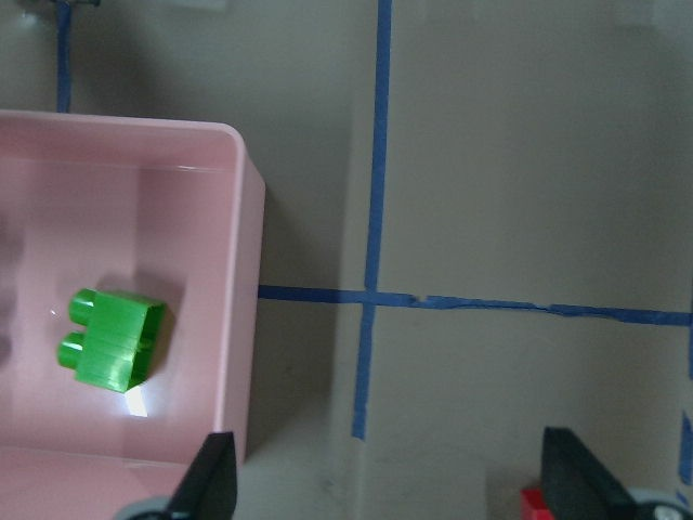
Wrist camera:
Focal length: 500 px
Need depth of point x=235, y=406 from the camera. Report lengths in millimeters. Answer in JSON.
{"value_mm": 316}
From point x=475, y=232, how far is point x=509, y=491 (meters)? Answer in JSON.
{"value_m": 0.191}
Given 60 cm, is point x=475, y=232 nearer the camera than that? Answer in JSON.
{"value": true}
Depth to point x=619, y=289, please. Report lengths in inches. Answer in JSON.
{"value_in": 14.3}
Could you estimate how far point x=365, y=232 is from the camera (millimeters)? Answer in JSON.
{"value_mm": 370}
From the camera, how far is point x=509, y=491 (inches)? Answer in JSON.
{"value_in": 14.4}
